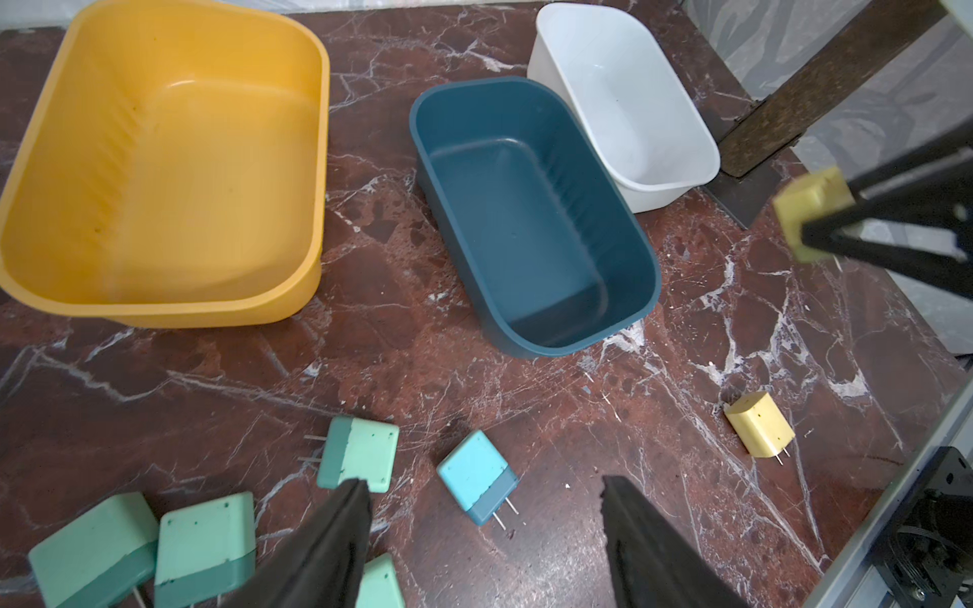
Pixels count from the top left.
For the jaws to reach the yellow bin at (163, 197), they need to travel 0.252 meters to the left, 0.036 meters up and 0.212 meters forward.
